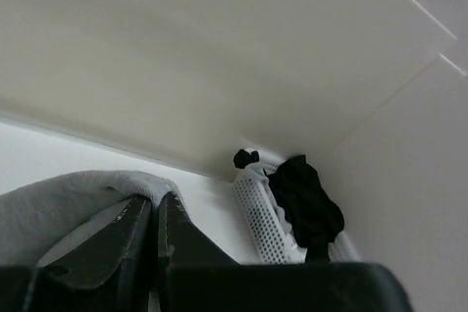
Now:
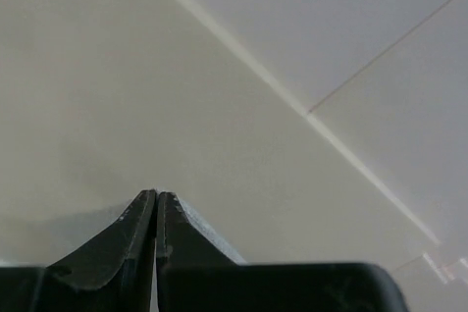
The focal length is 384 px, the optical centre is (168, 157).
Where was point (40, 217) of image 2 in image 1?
[40, 73]
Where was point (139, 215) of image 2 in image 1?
on the gripper
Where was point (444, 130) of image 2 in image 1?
out of view
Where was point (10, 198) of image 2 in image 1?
[5, 55]
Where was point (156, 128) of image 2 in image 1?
out of view
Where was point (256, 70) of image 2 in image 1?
out of view
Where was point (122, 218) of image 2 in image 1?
on the gripper
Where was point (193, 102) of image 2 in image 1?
out of view
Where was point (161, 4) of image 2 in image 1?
out of view
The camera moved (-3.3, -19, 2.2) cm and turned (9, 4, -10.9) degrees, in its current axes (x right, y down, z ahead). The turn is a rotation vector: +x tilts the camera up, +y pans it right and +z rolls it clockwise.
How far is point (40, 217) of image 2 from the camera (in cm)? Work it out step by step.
Same point in image 1: (40, 73)
Lens distortion: small
Corrected for the turn = (40, 73) rotated by (-9, -4, 10.9) degrees = (26, 108)
Parallax in y = 108 - 217 = -109 px
Pixels from centre = 108 - 157 = -49 px
Depth = (focal length × move down - pixels from centre × move ahead) / parallax = (384 × (-19) - (-49) × 2.2) / (-109) = (-7296 - (-107.8)) / (-109) = -7188.2 / (-109) = 65.9 cm
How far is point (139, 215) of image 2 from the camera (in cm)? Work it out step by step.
Same point in image 1: it moves with the camera, so can't triangulate
Estimated depth ≈ 11.4 cm
